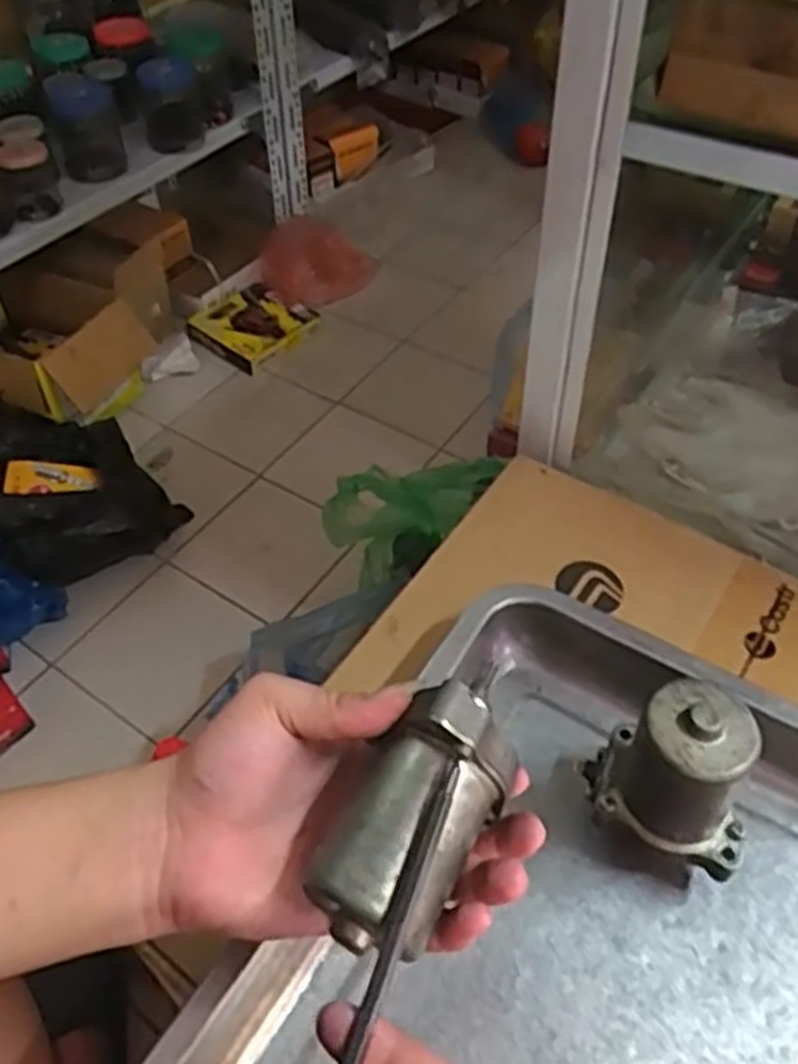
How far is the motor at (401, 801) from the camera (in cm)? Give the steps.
Edge pixels: (482, 699), (344, 948)
Physical span: about 11.0 cm
Span in pixels = sqrt((482 - 344)^2 + (948 - 699)^2) = 285 px
Focal length: about 850 px
Distance = focal length * physical span / span in pixels = 850 * 11.0 / 285 = 32.8 cm
